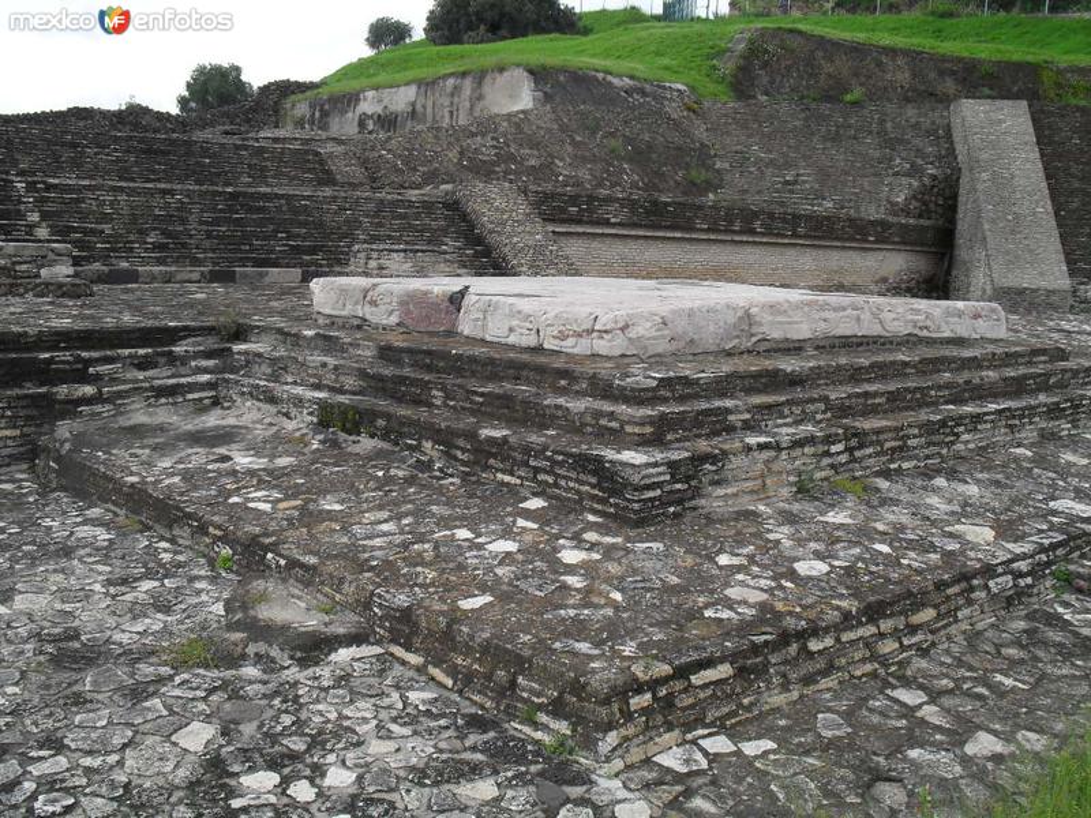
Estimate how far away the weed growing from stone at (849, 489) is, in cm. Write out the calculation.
Opposite edges: (832, 480), (866, 491)
Actual size ≈ 14.8 cm
Size in the image = √((866 - 832)² + (491 - 480)²) = 36 px
Focal length ≈ 940 px
Depth = focal length × actual size / size in the image = 940 × 14.8 / 36 = 386.4 cm
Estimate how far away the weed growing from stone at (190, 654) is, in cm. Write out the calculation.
Opposite edges: (165, 657), (215, 655)
Actual size ≈ 14.1 cm
Size in the image = √((215 - 165)² + (657 - 655)²) = 50 px
Depth = focal length × actual size / size in the image = 940 × 14.1 / 50 = 265.1 cm
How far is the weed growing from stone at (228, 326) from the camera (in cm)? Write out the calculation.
Opposite edges: (230, 309), (230, 343)
Actual size ≈ 20.6 cm
Size in the image = 343 - 309 = 34 px
Depth = focal length × actual size / size in the image = 940 × 20.6 / 34 = 569.5 cm
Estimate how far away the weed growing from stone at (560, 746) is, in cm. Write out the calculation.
Opposite edges: (541, 746), (574, 746)
Actual size ≈ 7.4 cm
Size in the image = 574 - 541 = 33 px
Depth = focal length × actual size / size in the image = 940 × 7.4 / 33 = 210.8 cm
